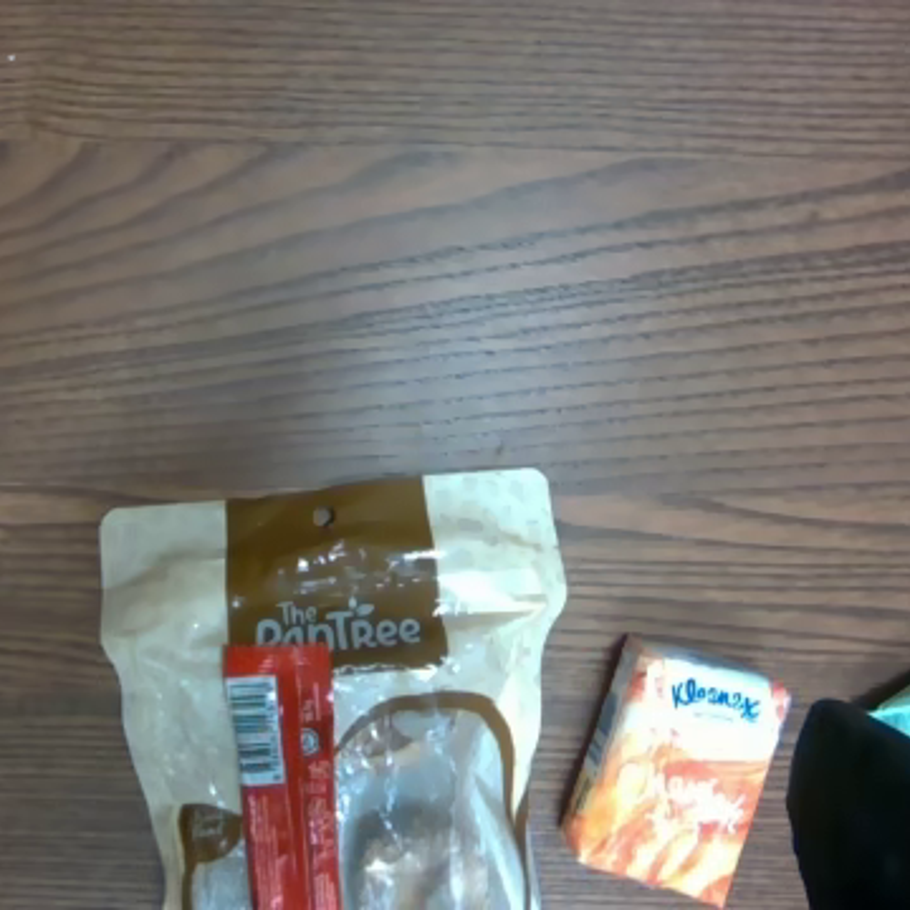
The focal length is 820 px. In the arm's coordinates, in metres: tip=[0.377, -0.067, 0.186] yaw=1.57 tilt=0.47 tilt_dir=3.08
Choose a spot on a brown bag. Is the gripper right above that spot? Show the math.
Brown bag: pixel (337, 582)
Where the gripper would land: (320, 567)
Offset right in the picture ≈ 0.006 m
Offset up in the picture ≈ -0.005 m
Picture right, in the arm's axes = (cos(yaw), sin(yaw)) = (cos(1.57), sin(1.57)) = (0.001, 1.000)
Picture up, in the arm's axes = (-sin(yaw), cos(yaw)) = (-1.000, 0.001)
Move = offset right × picture right + offset up × picture up = 0.006 × (0.001, 1.000) + (-0.005) × (-1.000, 0.001) = (0.005, 0.006) m
New position = tip + move = (0.377, -0.067) + (0.005, 0.006) = (0.382, -0.061) m
Length of the move = √(0.005² + 0.006²) = 0.008 m
Lined up (within 0.02 m)? 0.008 < 0.02, so yes
